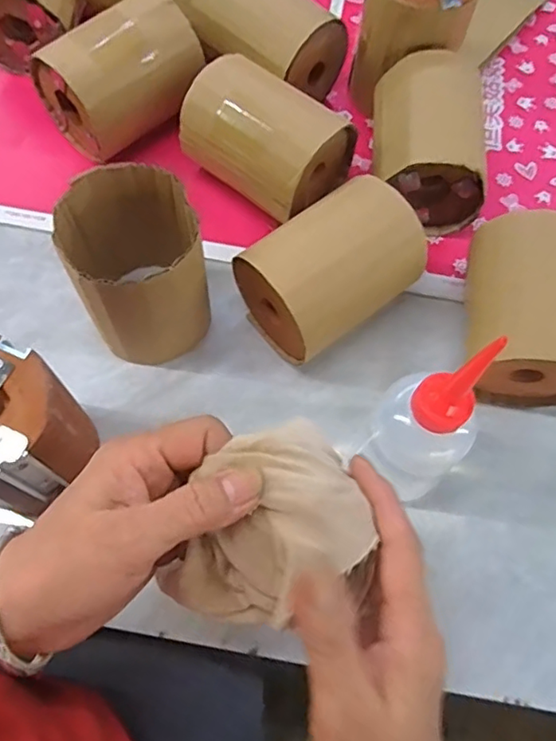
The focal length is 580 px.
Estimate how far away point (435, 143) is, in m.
0.409
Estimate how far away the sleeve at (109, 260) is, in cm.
38.4
